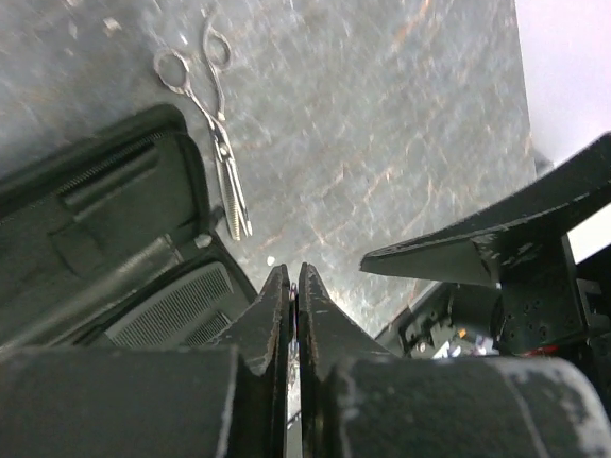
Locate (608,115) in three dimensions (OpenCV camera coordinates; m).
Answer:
(0.412, -0.155, 0.563)

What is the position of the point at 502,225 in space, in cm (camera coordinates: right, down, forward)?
(8.4, -0.1, 17.9)

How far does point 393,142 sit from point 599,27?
13.18 inches

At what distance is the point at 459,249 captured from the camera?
194 mm

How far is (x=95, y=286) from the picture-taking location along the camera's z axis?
255 millimetres

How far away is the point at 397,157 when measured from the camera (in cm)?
43.3

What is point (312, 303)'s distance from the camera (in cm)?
10.6

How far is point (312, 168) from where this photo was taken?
14.37 inches

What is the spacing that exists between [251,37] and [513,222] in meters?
0.235

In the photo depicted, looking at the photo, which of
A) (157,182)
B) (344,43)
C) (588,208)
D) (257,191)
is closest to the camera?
(588,208)

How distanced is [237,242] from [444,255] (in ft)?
0.580

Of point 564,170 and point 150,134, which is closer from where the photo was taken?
point 564,170

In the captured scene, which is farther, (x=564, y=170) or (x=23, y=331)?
(x=23, y=331)

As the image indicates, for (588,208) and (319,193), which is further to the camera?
(319,193)

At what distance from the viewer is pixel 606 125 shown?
573 millimetres

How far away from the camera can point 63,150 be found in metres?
0.194

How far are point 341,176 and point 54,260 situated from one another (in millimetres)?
245

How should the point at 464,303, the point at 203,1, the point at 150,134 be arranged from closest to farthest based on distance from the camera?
the point at 150,134
the point at 203,1
the point at 464,303

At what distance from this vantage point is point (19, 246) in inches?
7.97

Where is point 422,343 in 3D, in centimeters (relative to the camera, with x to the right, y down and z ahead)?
(13.7, 13.4, 49.0)

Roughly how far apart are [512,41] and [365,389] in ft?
2.067

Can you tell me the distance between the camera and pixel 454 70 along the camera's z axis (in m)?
0.472

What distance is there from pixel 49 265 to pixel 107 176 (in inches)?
2.42
